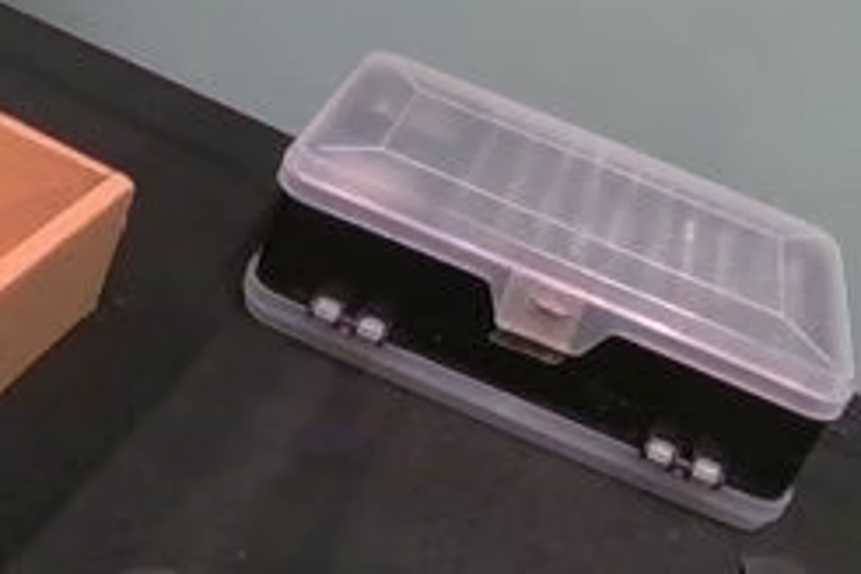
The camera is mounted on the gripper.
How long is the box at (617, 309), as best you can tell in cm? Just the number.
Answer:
15.5
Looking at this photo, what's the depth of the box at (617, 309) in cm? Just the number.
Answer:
34.8
